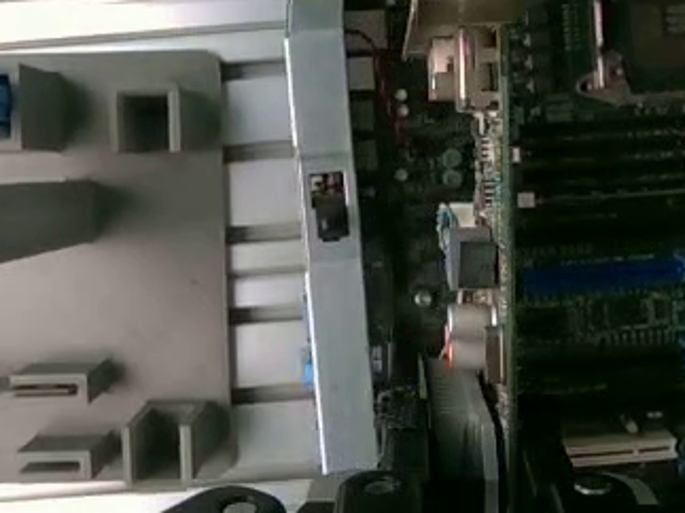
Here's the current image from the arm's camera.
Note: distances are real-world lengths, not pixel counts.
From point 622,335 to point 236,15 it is 24.0 centimeters.
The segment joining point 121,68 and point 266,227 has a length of 10.3 centimeters.
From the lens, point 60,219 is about 37.0 centimeters away.
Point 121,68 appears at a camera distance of 40.6 centimeters.
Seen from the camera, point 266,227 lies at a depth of 41.4 centimeters.
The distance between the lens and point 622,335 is 38.7 centimeters.
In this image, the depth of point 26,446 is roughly 41.4 centimeters.
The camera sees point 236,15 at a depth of 40.2 centimeters.
